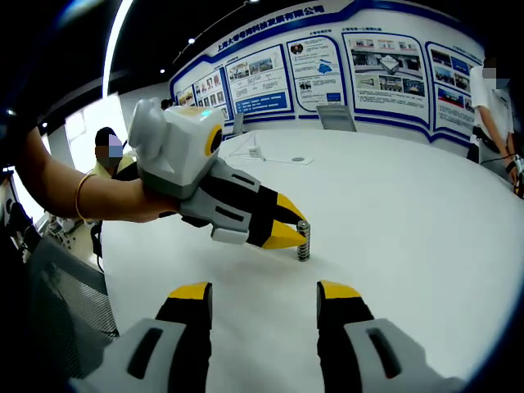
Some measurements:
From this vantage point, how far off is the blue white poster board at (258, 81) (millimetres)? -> 2167
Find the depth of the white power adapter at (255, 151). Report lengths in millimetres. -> 594
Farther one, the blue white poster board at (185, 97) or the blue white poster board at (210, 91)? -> blue white poster board at (185, 97)
